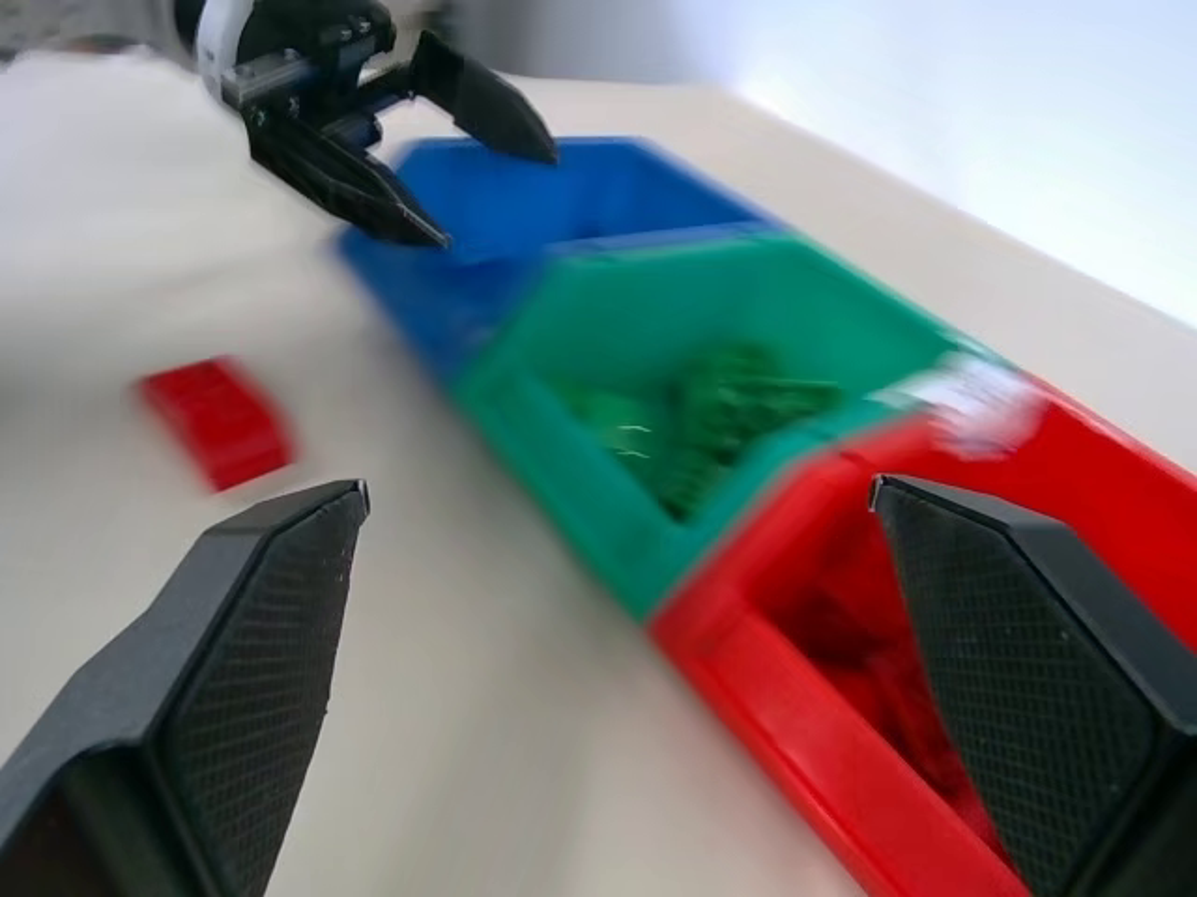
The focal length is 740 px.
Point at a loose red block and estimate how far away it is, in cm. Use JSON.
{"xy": [216, 423], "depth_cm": 25.7}
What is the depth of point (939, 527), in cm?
8.6
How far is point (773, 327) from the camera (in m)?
0.34
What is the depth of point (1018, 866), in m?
0.07
